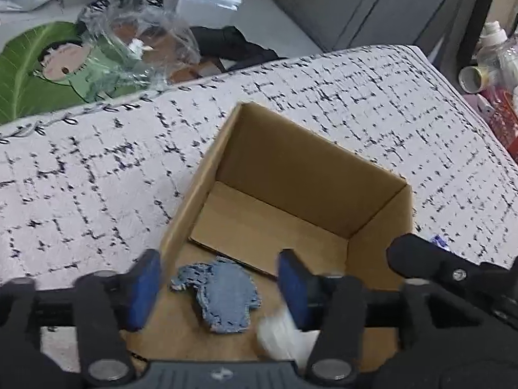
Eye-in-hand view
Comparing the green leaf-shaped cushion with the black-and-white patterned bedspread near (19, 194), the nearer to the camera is the black-and-white patterned bedspread.
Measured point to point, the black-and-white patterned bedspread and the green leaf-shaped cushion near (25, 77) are 0.78 meters apart.
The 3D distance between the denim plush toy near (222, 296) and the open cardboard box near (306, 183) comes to 0.12 meters.
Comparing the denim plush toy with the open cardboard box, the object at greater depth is the open cardboard box.
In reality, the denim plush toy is 0.06 meters wide.
